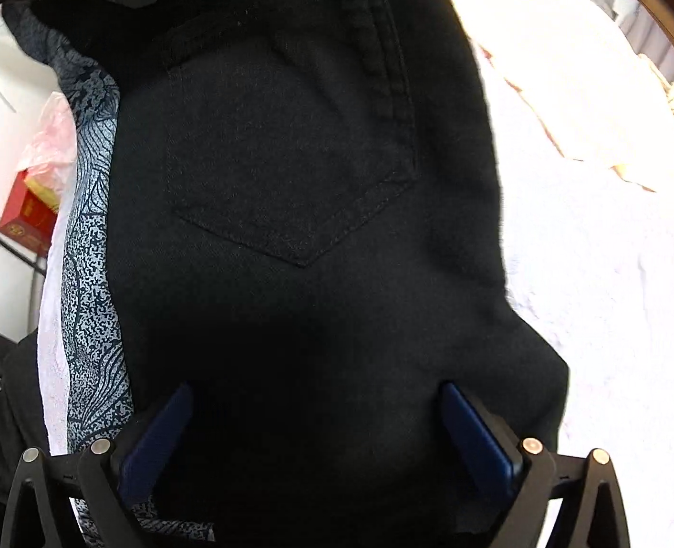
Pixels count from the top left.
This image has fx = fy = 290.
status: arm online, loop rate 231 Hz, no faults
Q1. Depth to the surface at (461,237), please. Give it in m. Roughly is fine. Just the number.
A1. 0.11

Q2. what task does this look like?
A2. The gripper seems to be handling or folding a piece of clothing.

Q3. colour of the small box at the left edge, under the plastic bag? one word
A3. Red

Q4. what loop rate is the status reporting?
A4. The loop rate is 231 Hz.

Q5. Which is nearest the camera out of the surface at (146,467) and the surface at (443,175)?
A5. surface at (146,467)

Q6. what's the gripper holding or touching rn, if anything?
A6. black fabric garment

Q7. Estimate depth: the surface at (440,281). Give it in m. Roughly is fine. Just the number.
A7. 0.11

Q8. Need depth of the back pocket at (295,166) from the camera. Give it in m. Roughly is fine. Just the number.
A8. 0.11

